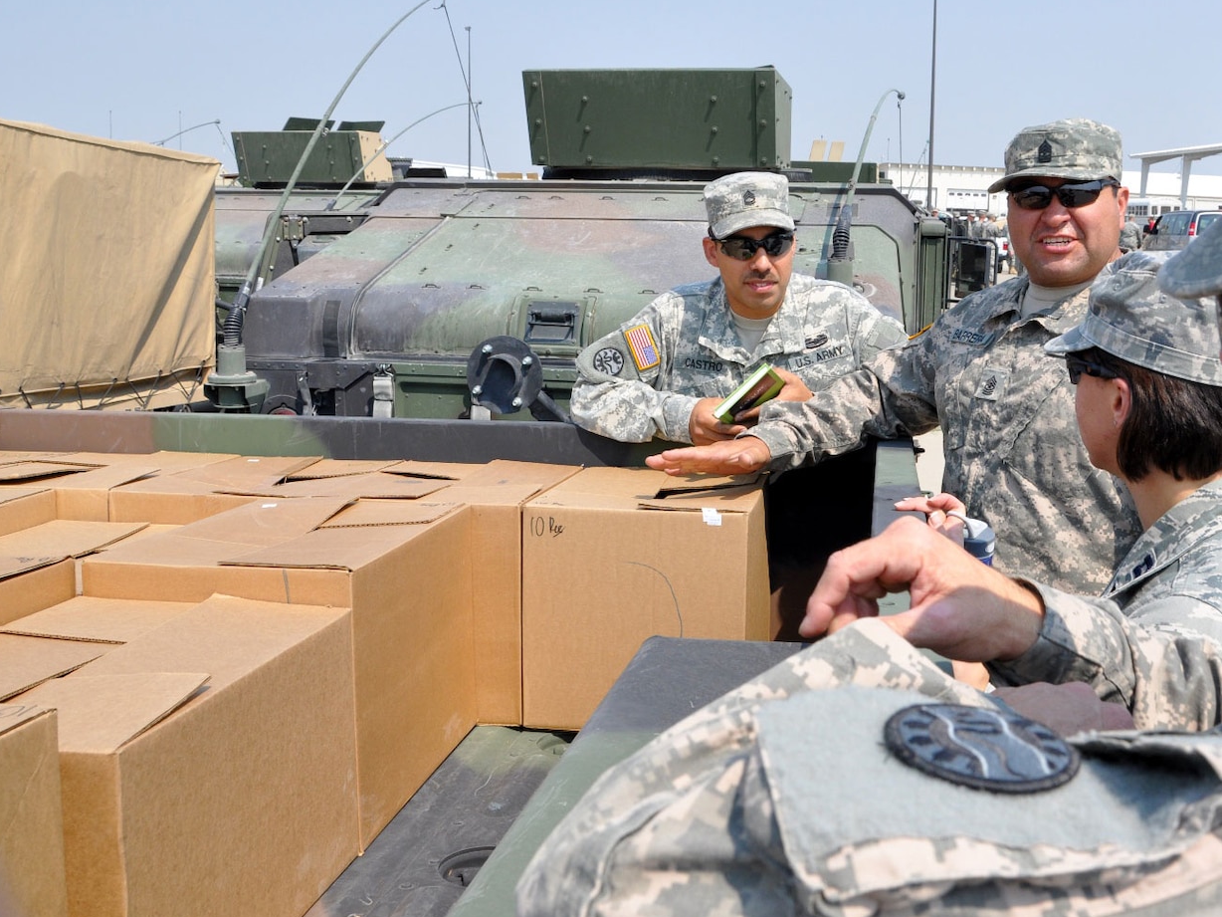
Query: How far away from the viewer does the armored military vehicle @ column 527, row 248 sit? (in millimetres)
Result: about 4499 millimetres
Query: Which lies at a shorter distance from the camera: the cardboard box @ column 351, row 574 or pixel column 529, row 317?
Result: the cardboard box @ column 351, row 574
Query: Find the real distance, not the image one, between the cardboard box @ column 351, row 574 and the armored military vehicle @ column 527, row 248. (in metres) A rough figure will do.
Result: about 2.66 metres
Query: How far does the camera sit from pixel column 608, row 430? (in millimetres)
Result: about 2744 millimetres
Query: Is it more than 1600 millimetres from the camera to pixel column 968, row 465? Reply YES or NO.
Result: YES
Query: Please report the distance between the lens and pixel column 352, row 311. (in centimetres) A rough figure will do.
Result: about 415 centimetres
